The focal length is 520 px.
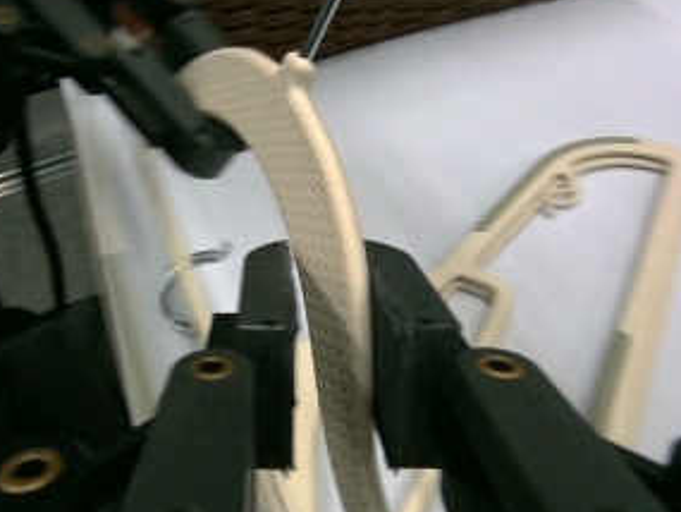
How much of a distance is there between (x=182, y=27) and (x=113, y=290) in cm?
14.9

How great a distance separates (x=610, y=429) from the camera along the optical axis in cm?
21.1

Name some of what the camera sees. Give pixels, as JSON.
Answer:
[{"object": "thin metal hook stem", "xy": [328, 8]}]

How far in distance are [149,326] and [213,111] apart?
0.14 m

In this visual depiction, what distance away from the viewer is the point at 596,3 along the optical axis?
426mm

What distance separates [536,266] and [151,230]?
0.659 feet

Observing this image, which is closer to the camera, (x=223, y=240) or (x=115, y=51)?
(x=115, y=51)

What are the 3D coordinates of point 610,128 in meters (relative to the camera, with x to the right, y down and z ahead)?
(0.161, -0.077, 0.332)

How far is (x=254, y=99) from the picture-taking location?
0.10m

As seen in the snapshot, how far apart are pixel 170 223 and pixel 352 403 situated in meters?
0.22

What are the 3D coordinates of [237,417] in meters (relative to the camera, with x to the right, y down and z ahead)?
(-0.012, 0.019, 0.059)

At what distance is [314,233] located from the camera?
94mm

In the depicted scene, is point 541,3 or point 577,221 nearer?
point 577,221

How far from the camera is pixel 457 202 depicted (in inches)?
11.54

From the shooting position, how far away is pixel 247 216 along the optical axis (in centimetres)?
28.6

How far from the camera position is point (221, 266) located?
0.26 meters

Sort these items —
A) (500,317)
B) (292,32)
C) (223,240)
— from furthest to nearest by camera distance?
(292,32), (223,240), (500,317)

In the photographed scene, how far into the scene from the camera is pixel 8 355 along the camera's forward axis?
340 mm
